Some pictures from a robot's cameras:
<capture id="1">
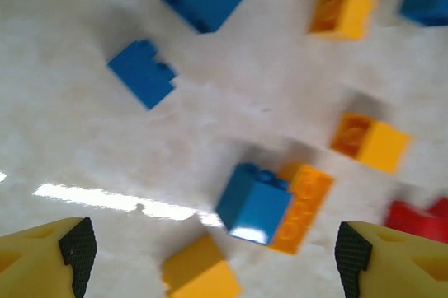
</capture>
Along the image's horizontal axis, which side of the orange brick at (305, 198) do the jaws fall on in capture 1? Left
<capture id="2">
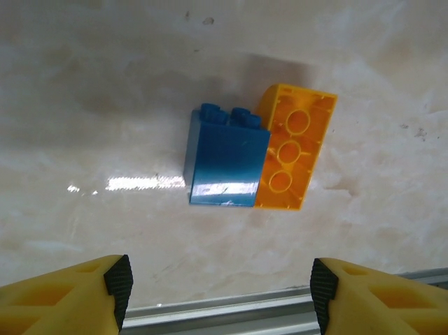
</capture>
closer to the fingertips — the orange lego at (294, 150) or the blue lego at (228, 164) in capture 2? The blue lego
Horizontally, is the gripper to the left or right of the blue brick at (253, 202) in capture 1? Left
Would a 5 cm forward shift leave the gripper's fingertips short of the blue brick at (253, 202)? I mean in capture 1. Yes
